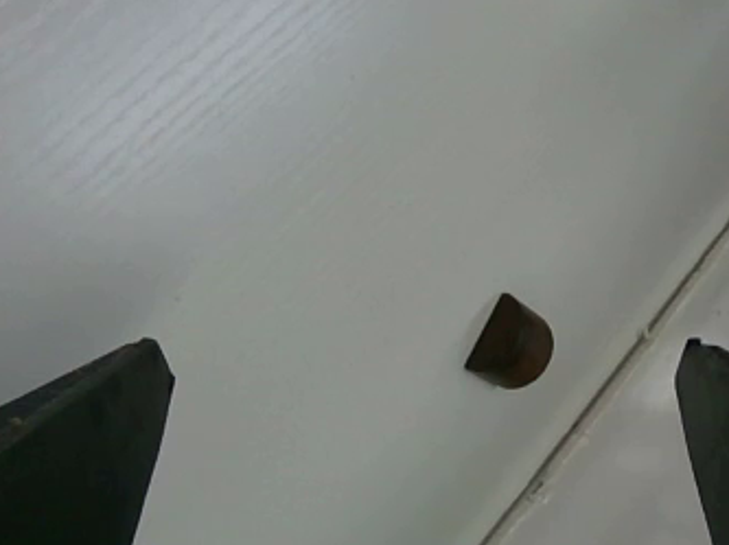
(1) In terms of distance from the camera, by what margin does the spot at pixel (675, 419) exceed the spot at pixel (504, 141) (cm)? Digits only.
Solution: 17.4
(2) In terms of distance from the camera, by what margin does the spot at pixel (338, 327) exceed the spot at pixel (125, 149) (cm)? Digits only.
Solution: 7.0
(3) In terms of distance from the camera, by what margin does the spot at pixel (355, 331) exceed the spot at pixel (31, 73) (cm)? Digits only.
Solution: 9.7
